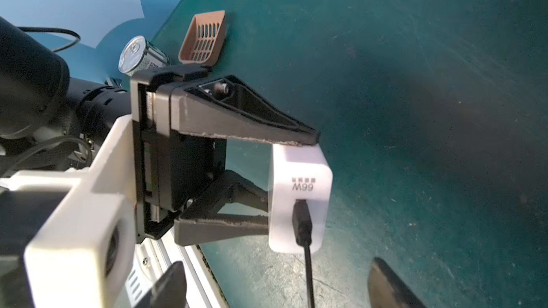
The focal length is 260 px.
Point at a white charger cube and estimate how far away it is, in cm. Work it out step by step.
Position in the image: (301, 172)
Opposite edges: (268, 198), (328, 199)
Span in pixels = sqrt((328 - 268)^2 + (199 - 198)^2) = 60 px
Physical span ≈ 3.0 cm
Depth = focal length * physical span / span in pixels = 260 * 3.0 / 60 = 13.0 cm
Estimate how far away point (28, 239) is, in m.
0.085
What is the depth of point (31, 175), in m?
0.113
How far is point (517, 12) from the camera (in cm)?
27.0
